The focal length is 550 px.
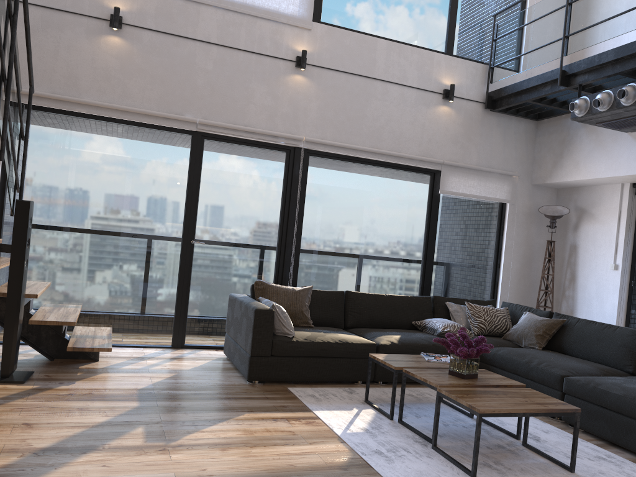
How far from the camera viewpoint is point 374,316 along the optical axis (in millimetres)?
5213

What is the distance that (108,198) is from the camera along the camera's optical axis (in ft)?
16.2

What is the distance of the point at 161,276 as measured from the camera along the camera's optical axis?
16.8 feet

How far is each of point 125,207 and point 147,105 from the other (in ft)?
3.09

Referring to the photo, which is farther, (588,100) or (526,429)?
(588,100)

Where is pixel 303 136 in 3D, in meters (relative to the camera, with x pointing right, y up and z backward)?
(-0.14, 1.09, -5.44)

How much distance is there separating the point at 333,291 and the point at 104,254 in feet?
6.91

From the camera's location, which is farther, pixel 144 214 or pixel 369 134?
pixel 369 134

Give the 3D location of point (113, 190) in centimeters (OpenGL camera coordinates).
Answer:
(-183, 50, -494)

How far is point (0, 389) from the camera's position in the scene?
3469 mm

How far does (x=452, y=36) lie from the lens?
6.09 m

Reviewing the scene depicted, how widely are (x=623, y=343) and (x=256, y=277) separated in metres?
3.24

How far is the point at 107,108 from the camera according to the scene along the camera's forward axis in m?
4.83

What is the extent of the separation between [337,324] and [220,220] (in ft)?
4.93

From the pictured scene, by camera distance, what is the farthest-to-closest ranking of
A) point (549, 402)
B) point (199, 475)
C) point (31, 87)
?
point (31, 87), point (549, 402), point (199, 475)

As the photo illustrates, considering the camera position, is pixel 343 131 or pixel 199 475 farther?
pixel 343 131

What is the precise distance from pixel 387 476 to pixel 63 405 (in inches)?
77.0

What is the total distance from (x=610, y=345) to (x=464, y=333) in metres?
1.68

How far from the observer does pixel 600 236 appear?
19.6ft

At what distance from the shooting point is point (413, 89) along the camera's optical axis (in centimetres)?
589

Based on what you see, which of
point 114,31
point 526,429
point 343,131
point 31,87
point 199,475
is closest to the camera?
point 199,475

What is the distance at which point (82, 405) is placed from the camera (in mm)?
3314

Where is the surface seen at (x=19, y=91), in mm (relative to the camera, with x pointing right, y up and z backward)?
(-1884, 981, -3477)
